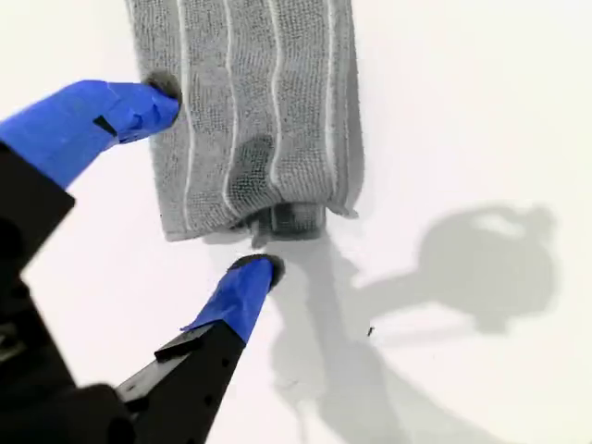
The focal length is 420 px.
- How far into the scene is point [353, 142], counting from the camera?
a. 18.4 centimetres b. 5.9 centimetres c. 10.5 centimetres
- a
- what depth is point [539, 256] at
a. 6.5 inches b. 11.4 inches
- a
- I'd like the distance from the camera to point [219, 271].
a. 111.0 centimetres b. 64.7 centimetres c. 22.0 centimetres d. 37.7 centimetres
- c
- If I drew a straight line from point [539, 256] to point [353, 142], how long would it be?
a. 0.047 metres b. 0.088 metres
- b
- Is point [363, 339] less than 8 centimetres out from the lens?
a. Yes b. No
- b
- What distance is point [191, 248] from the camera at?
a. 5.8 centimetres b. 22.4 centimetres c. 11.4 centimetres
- b
